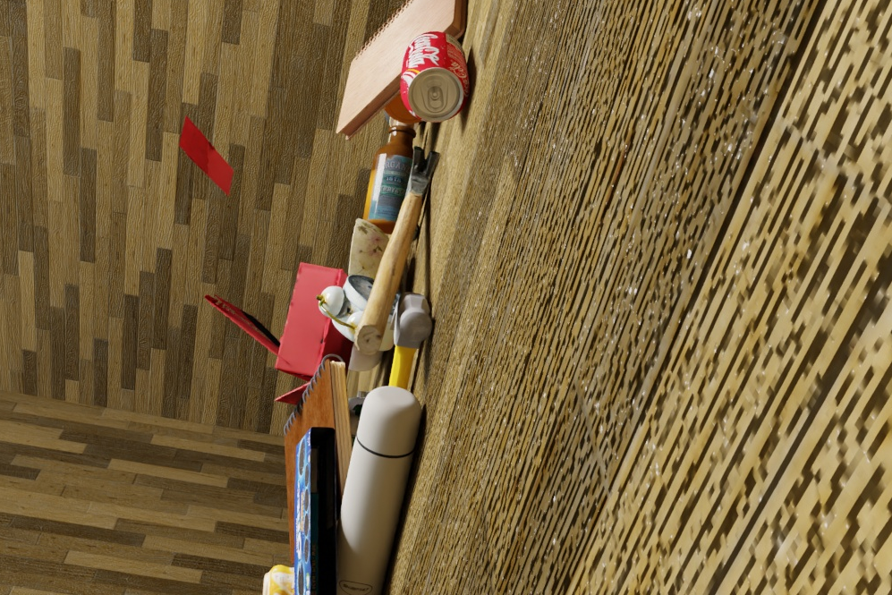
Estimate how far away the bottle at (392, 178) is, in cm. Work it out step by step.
Opposite edges: (403, 123), (379, 228)
Actual size ≈ 14.8 cm
Apparent size = √((403 − 379)² + (228 − 123)²) = 108 px
Focal length ≈ 820 px
Depth = focal length × actual size / apparent size = 820 × 14.8 / 108 = 112.4 cm
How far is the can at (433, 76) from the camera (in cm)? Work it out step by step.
Opposite edges: (433, 31), (433, 122)
Actual size ≈ 8.7 cm
Apparent size = 122 − 31 = 91 px
Depth = focal length × actual size / apparent size = 820 × 8.7 / 91 = 78.4 cm
